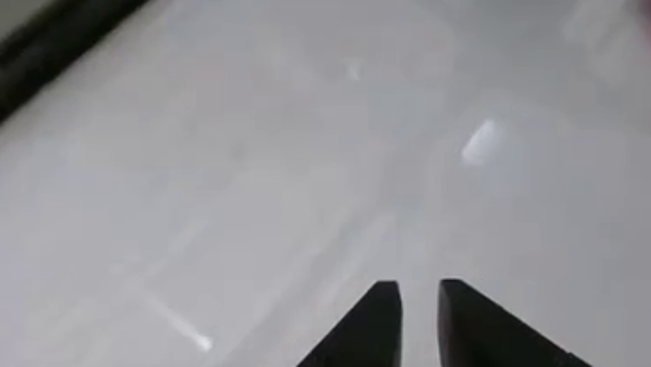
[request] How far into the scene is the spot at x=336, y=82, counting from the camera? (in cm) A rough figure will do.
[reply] Roughly 30 centimetres
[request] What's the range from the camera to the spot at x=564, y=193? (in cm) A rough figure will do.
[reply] Roughly 28 centimetres
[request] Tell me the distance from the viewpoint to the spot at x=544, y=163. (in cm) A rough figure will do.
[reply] Roughly 28 centimetres
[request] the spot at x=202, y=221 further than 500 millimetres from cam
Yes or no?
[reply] No
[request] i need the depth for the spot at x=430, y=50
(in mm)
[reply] Roughly 305 millimetres
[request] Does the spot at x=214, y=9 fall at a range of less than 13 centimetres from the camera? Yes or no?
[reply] No
